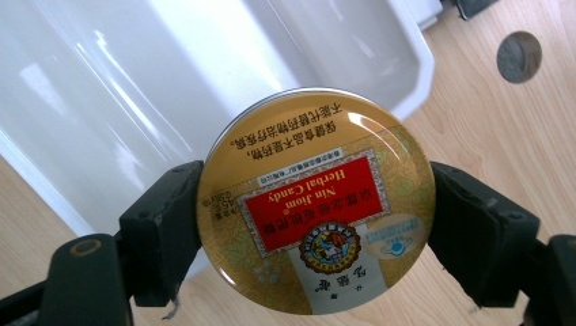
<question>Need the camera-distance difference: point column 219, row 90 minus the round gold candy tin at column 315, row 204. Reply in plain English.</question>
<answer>In this image, point column 219, row 90 is behind the round gold candy tin at column 315, row 204 by roughly 17.5 cm.</answer>
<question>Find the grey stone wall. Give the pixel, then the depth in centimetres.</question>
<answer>No grey stone wall in view, so I can't say.</answer>
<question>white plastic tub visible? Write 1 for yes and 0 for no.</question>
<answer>1</answer>
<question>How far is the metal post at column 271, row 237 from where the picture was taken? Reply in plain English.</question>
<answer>I don't see the metal post anywhere in the frame.</answer>
